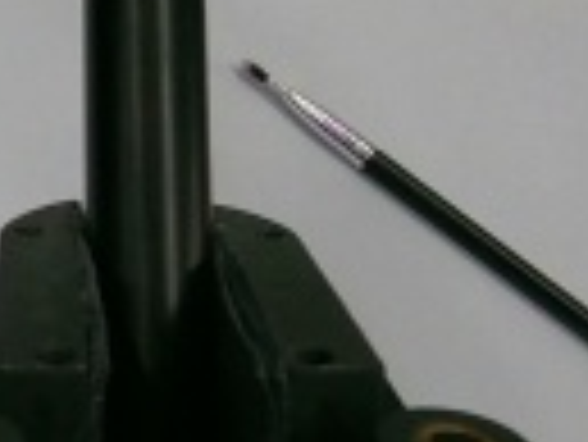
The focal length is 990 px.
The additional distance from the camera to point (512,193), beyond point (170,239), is 181 mm.
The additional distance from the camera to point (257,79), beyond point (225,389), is 160 mm.
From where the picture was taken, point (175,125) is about 83 mm away.
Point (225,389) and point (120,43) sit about 30 mm from each other.
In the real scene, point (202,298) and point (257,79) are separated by 162 mm, point to point.
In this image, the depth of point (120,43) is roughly 82 mm.
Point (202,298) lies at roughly 83 mm from the camera.
